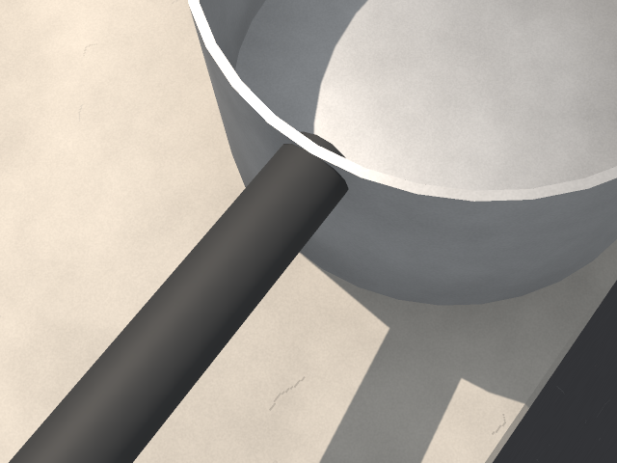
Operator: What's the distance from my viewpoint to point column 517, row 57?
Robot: 14.7 inches
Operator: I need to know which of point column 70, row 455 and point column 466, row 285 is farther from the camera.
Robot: point column 466, row 285
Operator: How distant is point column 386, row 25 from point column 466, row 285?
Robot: 4.5 inches
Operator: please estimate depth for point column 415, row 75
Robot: 14.7 inches
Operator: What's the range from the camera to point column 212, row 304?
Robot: 9.3 inches
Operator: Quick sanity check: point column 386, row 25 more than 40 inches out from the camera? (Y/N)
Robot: N
